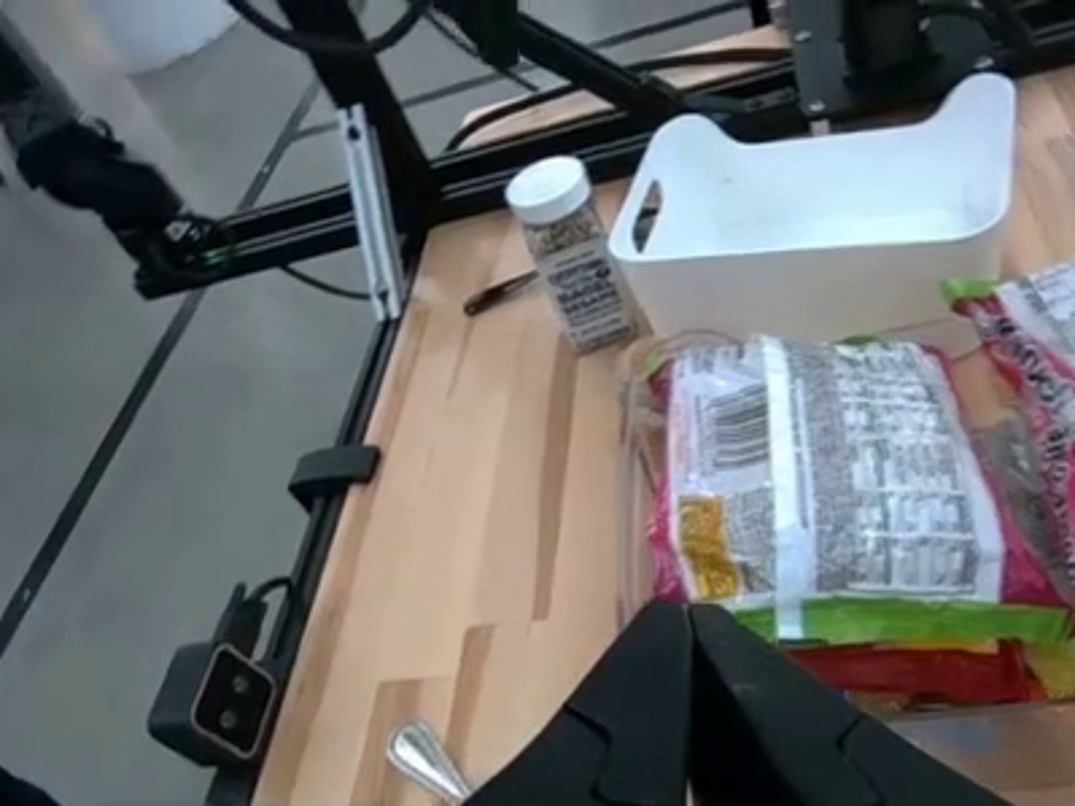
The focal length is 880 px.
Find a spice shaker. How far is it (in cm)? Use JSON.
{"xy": [548, 192], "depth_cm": 45.4}
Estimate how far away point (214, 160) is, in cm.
321.6
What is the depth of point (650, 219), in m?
0.511
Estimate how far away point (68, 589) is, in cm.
196.7
